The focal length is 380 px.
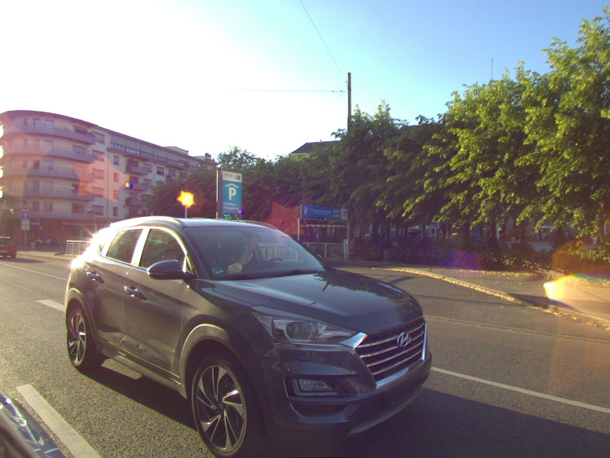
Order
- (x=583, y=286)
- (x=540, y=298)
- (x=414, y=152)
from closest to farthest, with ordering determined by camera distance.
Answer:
(x=540, y=298), (x=583, y=286), (x=414, y=152)

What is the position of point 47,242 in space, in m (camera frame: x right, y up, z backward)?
(-34.56, -1.72, -52.83)

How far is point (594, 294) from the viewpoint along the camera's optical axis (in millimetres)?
9240

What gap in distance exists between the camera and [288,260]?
14.0 feet

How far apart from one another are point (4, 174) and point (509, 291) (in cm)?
6507

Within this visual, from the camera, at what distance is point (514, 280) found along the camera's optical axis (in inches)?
472

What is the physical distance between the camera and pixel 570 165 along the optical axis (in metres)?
11.1

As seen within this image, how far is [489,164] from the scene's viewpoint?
13805 mm

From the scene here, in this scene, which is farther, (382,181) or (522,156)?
(382,181)

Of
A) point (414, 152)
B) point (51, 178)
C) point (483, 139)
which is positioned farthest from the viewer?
point (51, 178)

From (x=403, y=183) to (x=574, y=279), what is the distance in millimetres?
8336

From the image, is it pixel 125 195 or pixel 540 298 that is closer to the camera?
pixel 540 298

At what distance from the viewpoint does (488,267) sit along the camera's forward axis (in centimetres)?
1517

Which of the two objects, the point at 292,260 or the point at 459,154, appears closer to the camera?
the point at 292,260

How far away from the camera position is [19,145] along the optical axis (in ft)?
180

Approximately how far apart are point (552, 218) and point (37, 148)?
6349 centimetres

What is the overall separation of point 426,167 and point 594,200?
6927 millimetres

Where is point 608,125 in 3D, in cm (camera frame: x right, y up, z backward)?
(863, 285, -1039)

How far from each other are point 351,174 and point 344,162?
2.30 feet

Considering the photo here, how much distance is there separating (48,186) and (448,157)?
190 ft

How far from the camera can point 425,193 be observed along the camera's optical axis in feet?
54.2

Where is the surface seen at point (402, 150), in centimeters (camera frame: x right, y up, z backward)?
(496, 386, -1918)

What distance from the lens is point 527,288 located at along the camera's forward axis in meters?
10.4
